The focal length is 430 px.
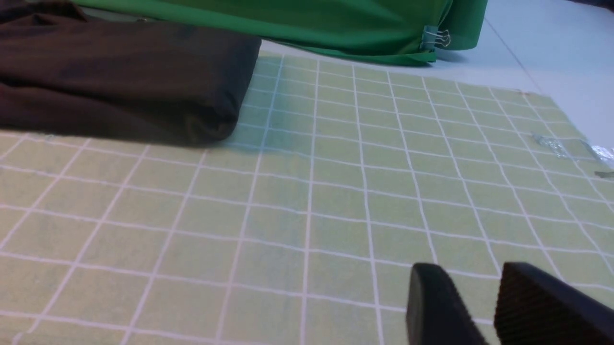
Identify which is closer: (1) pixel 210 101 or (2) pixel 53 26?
(1) pixel 210 101

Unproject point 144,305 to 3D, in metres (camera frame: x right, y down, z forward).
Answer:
(-0.101, 0.074, 0.258)

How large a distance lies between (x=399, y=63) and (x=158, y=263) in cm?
49.5

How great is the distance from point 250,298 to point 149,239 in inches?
3.30

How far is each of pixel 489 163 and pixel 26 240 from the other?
0.412 metres

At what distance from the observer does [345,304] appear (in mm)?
283

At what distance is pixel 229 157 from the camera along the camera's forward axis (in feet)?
1.280

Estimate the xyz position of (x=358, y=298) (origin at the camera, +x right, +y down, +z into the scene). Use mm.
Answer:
(28, 78, 287)

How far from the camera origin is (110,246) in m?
0.288

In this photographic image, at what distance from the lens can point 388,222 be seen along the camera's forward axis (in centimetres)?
35.4

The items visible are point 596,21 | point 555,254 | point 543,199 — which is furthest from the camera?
point 596,21

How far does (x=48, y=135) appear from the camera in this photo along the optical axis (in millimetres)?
372

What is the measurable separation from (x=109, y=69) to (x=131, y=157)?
0.290 feet

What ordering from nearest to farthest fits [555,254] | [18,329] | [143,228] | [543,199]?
[18,329] → [143,228] → [555,254] → [543,199]

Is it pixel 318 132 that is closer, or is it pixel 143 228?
pixel 143 228

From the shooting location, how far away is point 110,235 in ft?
0.968

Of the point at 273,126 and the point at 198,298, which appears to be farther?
the point at 273,126

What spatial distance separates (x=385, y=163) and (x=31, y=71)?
32.3 centimetres

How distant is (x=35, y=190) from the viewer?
31.8cm

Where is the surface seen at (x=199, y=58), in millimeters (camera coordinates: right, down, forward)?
(-114, -120, 426)

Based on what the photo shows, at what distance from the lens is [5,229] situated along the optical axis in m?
0.284

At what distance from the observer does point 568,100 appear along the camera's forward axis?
0.633 metres
